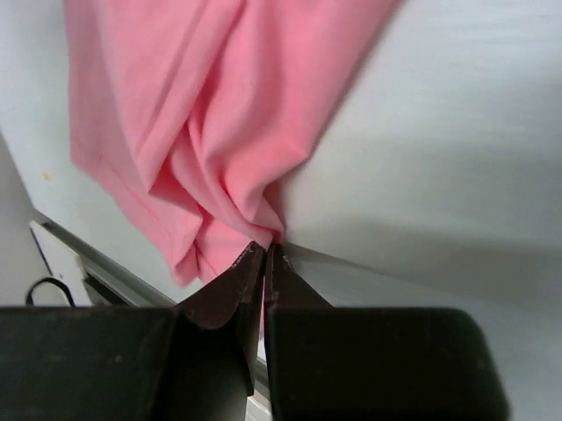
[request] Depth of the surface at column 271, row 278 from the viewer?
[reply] Roughly 4.1 in from the viewpoint.
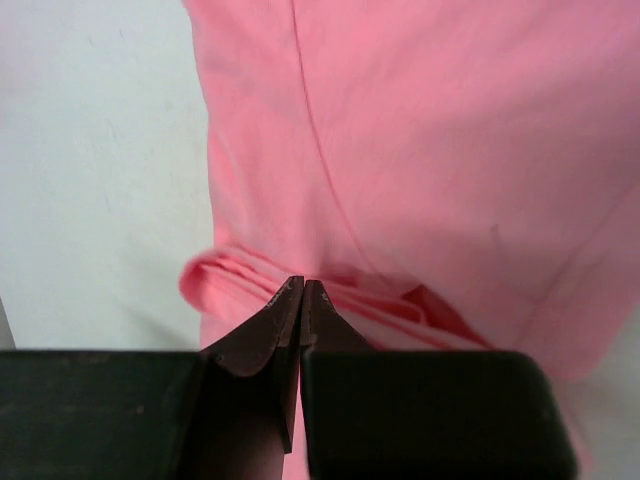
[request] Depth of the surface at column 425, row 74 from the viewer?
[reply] Roughly 5.3 in from the viewpoint.
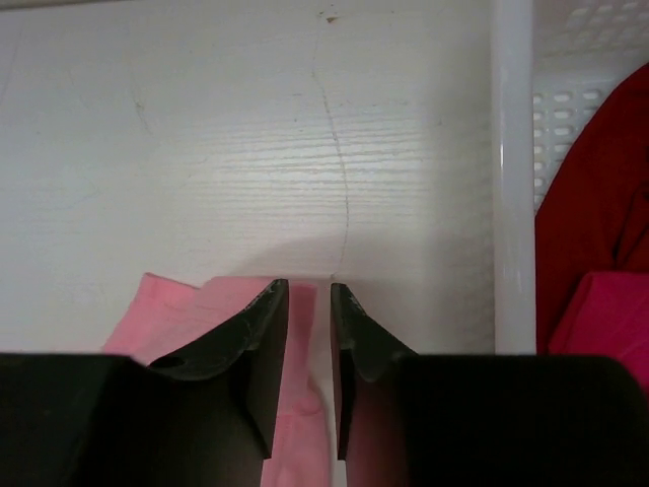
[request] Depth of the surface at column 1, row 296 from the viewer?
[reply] Roughly 11.0 in from the viewpoint.
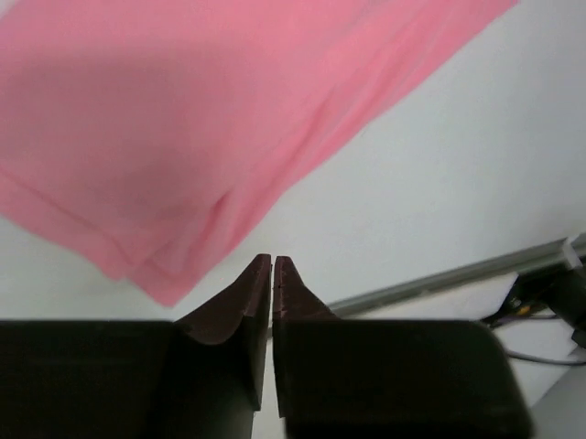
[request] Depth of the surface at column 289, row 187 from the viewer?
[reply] Roughly 10.6 in from the viewpoint.
